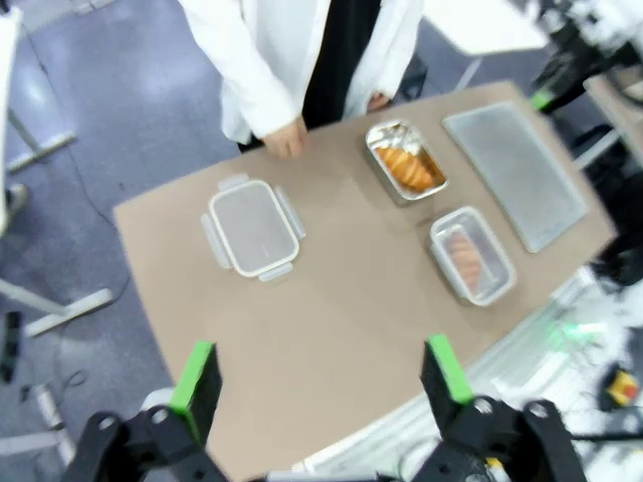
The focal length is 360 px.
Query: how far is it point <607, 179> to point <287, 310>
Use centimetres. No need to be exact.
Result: 255
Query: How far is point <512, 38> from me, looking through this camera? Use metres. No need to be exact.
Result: 1.13
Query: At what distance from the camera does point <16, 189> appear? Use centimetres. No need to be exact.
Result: 149
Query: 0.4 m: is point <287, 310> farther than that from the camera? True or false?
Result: true
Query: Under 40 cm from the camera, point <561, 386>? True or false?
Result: false
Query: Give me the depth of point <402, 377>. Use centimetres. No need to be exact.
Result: 63
